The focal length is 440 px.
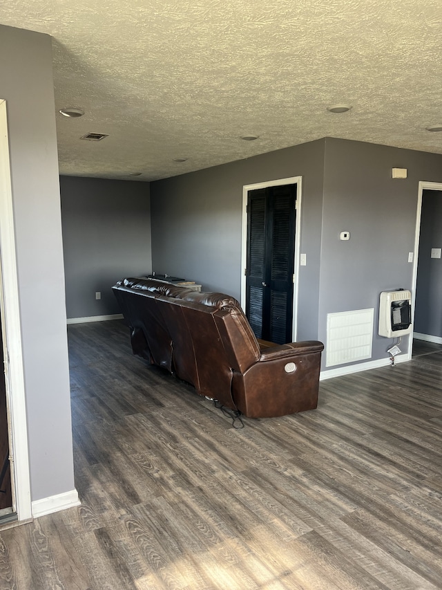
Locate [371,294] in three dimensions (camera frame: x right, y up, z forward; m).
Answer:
(1.64, 0.01, 4.78)

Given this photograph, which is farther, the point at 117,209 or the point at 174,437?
the point at 117,209

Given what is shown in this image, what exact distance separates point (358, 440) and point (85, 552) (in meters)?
1.99

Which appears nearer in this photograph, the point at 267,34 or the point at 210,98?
the point at 267,34

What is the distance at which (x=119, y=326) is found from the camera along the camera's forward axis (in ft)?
23.3

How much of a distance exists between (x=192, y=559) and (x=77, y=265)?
611 centimetres

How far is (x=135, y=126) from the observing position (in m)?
3.89

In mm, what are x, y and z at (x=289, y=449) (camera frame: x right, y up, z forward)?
(473, -1065, 3021)

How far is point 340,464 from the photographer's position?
284cm

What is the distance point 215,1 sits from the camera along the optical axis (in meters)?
1.79

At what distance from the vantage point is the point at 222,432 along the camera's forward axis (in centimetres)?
328

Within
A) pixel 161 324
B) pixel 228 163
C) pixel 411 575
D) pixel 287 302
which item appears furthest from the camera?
pixel 228 163

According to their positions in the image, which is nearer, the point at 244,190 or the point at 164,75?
the point at 164,75

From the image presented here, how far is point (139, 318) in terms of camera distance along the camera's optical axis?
174 inches

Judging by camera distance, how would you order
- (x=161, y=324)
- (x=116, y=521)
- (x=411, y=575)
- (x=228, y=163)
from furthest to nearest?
(x=228, y=163) > (x=161, y=324) > (x=116, y=521) > (x=411, y=575)

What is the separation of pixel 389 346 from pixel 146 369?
2.77 m

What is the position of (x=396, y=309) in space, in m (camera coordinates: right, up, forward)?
(1.91, -0.16, 4.79)

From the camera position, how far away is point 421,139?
430 centimetres

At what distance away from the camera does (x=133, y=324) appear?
4.71m

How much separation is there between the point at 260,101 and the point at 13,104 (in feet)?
5.66

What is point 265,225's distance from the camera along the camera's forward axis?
523cm

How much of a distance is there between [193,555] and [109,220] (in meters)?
6.41

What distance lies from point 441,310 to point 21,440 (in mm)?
5604
